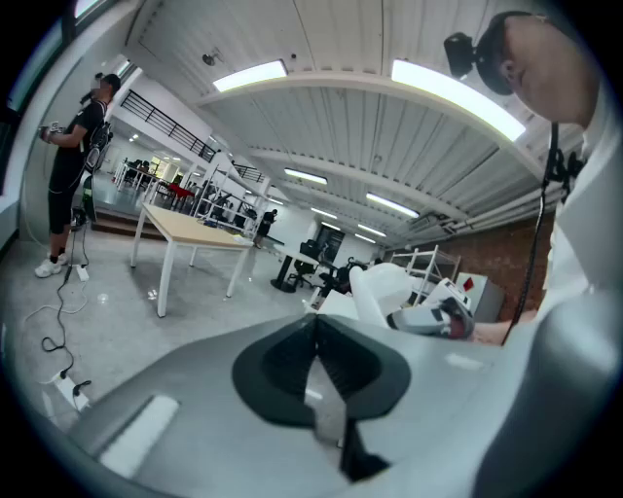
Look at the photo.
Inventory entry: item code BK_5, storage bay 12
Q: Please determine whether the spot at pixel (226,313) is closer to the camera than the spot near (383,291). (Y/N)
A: N
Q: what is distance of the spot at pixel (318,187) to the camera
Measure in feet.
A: 15.2 ft
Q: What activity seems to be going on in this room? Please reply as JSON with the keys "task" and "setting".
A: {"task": "people wearing head-mounted gear appear to be operating or testing hand-held equipment", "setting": "large indoor workshop or lab"}
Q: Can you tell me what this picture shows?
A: It is a fisheye view over a pair of dark gripper jaws and a grey surface, looking out into a bright workshop with tables, a corrugated ceiling, and people, including one close by on the right.
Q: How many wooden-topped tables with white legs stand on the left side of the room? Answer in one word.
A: One
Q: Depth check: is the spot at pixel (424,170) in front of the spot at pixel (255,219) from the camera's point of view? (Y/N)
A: Y
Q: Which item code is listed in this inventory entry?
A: The item code listed is BK_5.
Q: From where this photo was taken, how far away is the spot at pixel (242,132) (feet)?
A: 9.2 ft
